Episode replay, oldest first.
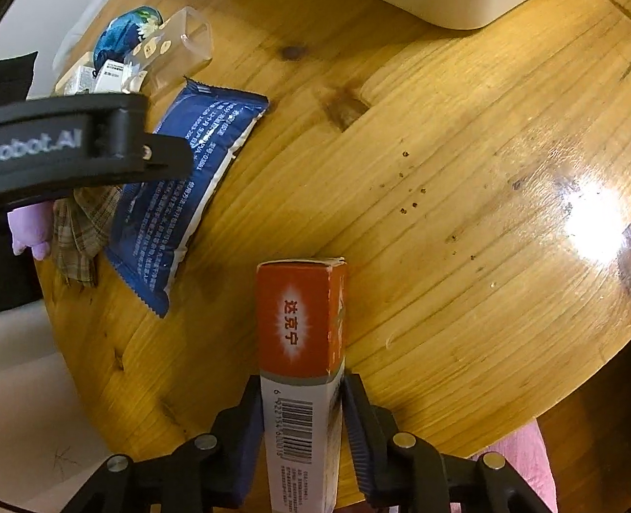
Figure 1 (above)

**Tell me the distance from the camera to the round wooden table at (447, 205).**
105 mm.

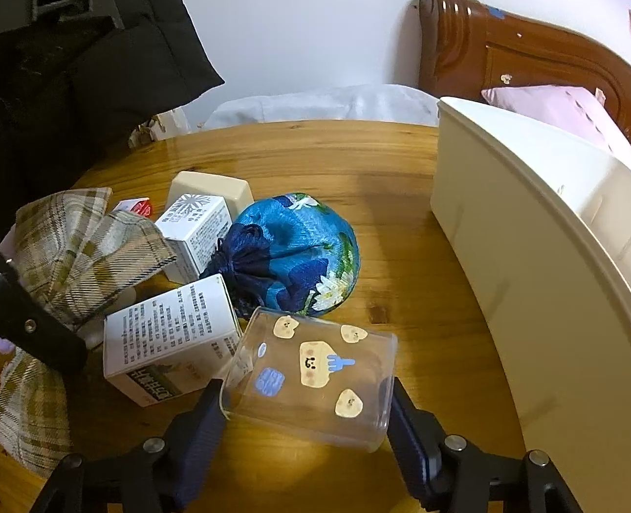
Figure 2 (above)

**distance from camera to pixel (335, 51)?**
650 mm.

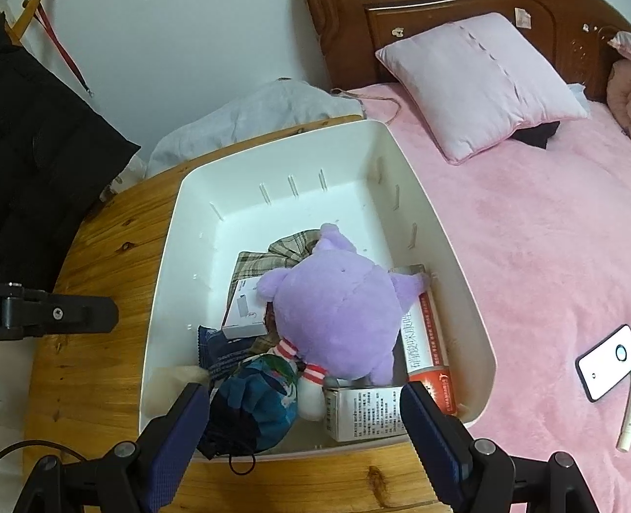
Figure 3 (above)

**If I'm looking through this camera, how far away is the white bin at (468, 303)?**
171 mm.

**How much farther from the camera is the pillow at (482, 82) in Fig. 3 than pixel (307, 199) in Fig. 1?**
309 mm.

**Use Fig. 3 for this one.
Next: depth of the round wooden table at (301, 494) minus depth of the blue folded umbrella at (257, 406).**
24 mm.

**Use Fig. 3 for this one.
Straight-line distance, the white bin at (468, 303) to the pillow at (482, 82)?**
500 mm.

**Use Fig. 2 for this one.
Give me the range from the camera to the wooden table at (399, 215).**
216 mm.

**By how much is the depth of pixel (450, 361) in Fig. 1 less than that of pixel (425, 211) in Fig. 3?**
121 mm.

